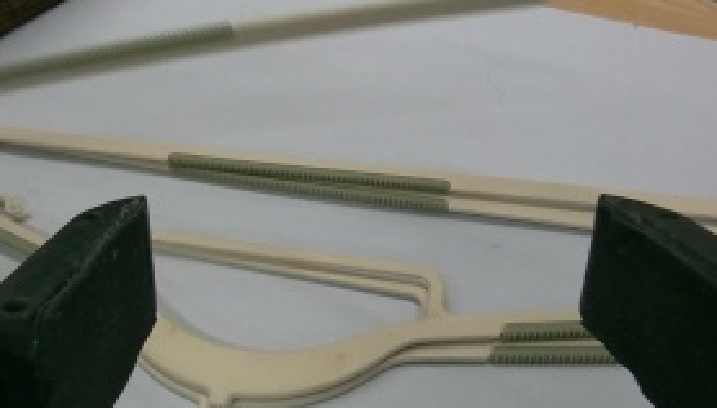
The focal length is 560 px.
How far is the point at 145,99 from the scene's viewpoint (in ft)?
1.144

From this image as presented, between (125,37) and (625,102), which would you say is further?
(125,37)

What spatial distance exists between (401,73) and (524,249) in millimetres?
149

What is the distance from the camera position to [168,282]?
9.88 inches

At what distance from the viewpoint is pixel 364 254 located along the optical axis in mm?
259

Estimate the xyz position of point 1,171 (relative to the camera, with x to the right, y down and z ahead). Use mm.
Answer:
(-205, -19, 307)

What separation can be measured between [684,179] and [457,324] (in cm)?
14.5

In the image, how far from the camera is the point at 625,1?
0.440m

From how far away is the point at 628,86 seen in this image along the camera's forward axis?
1.100ft

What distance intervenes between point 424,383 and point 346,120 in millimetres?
163

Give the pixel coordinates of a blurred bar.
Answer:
(225, 29)

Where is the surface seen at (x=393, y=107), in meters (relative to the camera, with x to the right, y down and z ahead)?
(0.020, -0.057, 0.332)

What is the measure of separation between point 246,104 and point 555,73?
7.45 inches

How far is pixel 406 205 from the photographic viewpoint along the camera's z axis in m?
0.276

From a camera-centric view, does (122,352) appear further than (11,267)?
No

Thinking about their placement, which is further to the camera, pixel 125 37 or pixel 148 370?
pixel 125 37

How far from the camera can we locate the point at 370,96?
1.115 ft

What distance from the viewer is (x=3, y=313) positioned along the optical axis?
0.204 ft
